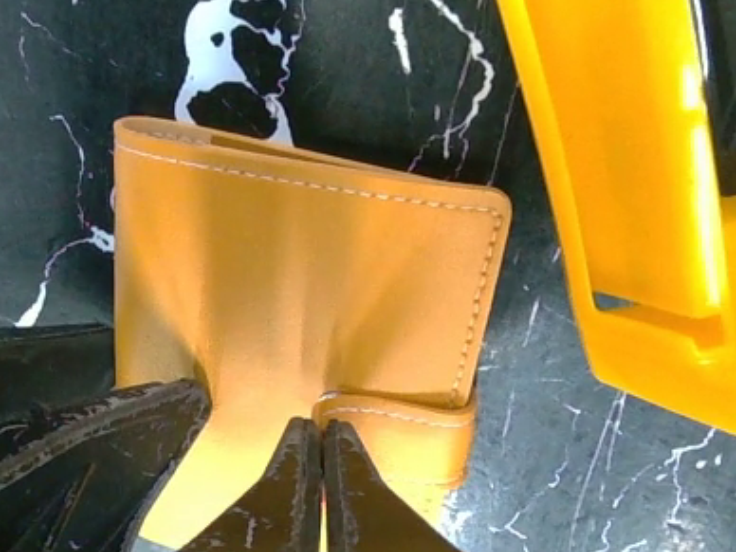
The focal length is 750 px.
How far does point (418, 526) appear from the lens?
0.09 metres

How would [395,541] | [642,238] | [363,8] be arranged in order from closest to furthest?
[395,541], [642,238], [363,8]

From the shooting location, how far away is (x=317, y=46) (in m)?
0.14

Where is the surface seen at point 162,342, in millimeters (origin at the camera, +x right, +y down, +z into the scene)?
(-44, 14, 158)

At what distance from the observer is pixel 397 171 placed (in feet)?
0.48

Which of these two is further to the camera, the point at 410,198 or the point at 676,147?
the point at 410,198

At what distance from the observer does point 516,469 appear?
0.17 m

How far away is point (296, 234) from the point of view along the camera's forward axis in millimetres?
142

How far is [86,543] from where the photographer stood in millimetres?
132

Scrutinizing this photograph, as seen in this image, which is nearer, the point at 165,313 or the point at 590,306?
the point at 590,306

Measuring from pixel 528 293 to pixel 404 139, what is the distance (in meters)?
0.04

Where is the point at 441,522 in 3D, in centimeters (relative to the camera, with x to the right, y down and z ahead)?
(1.8, 6.2, 18.4)

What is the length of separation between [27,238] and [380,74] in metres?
0.09

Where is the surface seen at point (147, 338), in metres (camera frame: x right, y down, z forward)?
(-0.048, 0.014, 0.159)

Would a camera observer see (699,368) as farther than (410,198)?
No

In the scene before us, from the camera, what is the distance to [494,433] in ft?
0.56

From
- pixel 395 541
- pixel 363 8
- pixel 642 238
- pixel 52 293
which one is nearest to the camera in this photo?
pixel 395 541

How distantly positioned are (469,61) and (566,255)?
43 mm

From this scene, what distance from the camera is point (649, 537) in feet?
0.58

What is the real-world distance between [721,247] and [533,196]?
0.159 feet

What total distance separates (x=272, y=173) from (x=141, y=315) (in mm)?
45

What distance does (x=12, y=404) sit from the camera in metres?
0.15
